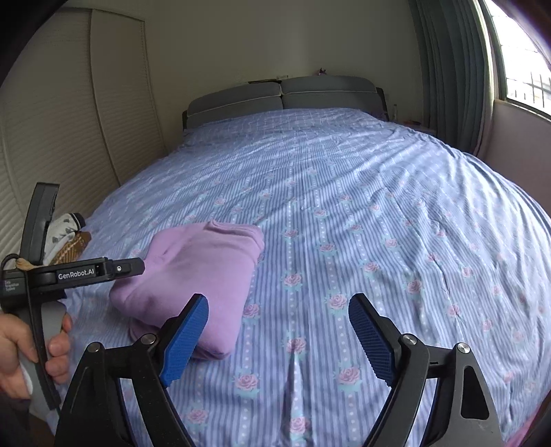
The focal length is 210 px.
Operator: Which object lies further away from the lens, point (171, 156) or point (180, 117)?
Robot: Point (180, 117).
Operator: Estimate the camera's range to point (208, 373). (in cm)
Robot: 18.4 cm.
Operator: What is the true 3D distance from point (334, 251) to point (101, 292)? (in cm)
Robot: 41.3 cm.
Operator: How much distance separates the camera from point (325, 127)? (in cm)
Robot: 107.7 cm.
